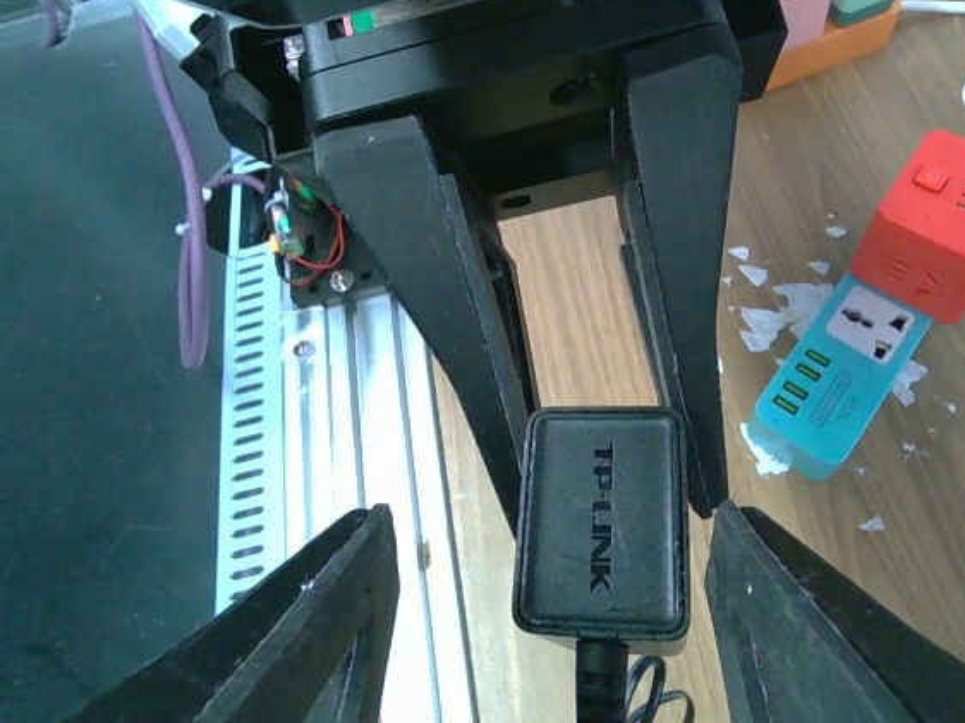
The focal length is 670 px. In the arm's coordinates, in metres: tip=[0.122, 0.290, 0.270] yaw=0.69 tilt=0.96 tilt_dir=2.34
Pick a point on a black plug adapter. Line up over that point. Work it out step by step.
Black plug adapter: at (601, 560)
Spot straight below the gripper: (560, 551)
Gap right in the image ≈ 0.006 m
Gap up in the image ≈ -0.002 m
Image right, in the arm's axes = (cos(yaw), sin(yaw)) = (cos(0.69), sin(0.69)) = (0.771, 0.637)
Image up, in the arm's axes = (-sin(yaw), cos(yaw)) = (-0.637, 0.771)
Move = gap right * image right + gap up * image up = 0.006 * (0.771, 0.637) + (-0.002) * (-0.637, 0.771) = (0.006, 0.002) m
Target = tip + move = (0.122, 0.290) + (0.006, 0.002) = (0.128, 0.292) m
Length of the move = sqrt(0.006^2 + 0.002^2) = 0.006 m
Already lined up (within 0.02 m)? 0.006 < 0.02, so yes
